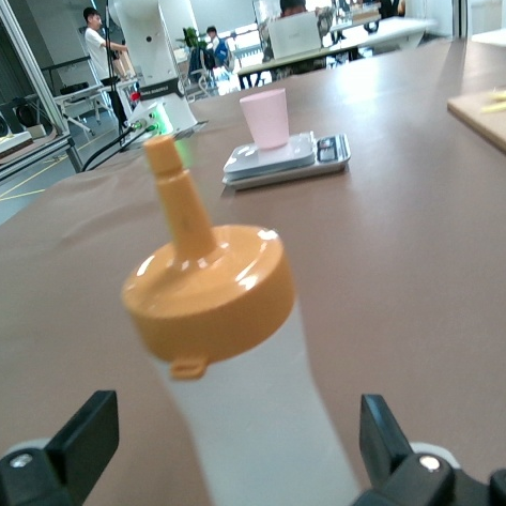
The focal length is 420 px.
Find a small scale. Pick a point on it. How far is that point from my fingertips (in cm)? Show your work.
Where the fingertips would meet: at (242, 401), depth ≈ 16.4 cm
Small scale: at (306, 157), depth ≈ 62.1 cm
Forward = object depth - fingertip depth = 62.1 - 16.4 = 45.7 cm
Right of the fingertips ≈ 6.5 cm
Down from the fingertips ≈ -20.0 cm
Distance = √(forward² + right² + down²) = √(45.7² + 6.5² + (-20.0)²) = 50.3 cm
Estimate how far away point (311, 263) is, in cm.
41.5
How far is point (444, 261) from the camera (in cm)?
36.6
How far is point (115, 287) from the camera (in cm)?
47.0
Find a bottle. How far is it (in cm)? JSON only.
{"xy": [211, 303], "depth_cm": 11.0}
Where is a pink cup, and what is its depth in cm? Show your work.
Location: (263, 109)
Opposite edges: (261, 92), (275, 147)
Size in pixels = √((275 - 261)² + (147 - 92)²) = 57 px
True size ≈ 8.8 cm
Distance = focal length · true size / size in pixels = 420 · 8.8 / 57 = 64.8 cm
